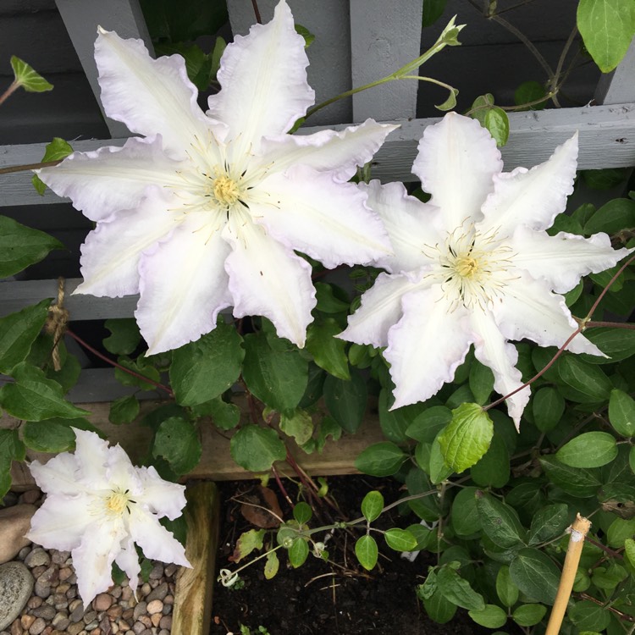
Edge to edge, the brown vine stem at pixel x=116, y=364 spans 0.3 centimetres.
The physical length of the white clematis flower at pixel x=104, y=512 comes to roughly 10.6 centimetres.
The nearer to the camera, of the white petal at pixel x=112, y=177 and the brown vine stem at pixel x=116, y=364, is the white petal.
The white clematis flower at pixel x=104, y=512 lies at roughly 53.3 centimetres from the camera.
